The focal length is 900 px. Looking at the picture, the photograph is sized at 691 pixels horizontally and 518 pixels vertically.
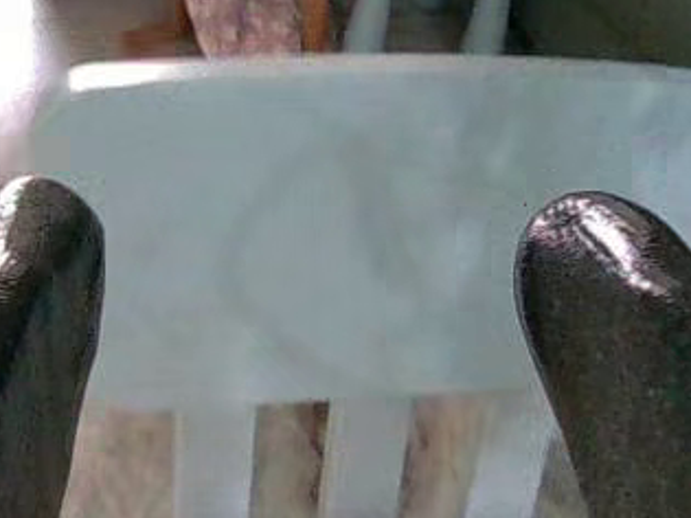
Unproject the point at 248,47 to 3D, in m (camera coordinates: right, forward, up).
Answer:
(-0.160, 1.454, 0.352)

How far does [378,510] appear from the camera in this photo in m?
0.55

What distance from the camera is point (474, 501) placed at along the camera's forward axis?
1.878 feet

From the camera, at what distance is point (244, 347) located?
45.7cm

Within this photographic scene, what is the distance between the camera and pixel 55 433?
0.267ft

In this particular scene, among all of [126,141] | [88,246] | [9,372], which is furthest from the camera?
[126,141]

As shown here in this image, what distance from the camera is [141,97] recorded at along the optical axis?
1.239 feet

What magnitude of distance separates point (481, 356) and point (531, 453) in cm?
9.5

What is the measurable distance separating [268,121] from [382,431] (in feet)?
0.69

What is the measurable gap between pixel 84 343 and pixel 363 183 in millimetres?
334

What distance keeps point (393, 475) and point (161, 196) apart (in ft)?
0.78

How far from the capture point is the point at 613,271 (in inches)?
3.60

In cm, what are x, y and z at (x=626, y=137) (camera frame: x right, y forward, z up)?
(13.6, 44.6, 6.0)

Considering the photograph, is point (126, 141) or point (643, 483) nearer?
point (643, 483)

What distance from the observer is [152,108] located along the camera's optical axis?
381 mm

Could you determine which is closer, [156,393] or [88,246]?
[88,246]

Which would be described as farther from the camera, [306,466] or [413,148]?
[306,466]

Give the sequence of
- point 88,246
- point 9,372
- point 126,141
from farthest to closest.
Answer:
point 126,141, point 88,246, point 9,372

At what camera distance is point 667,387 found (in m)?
0.08

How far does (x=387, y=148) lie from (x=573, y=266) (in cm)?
32.2

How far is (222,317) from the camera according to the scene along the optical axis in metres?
0.44

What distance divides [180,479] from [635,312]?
455mm

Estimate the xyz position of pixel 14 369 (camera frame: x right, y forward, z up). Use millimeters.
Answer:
(-26, 68, -9)
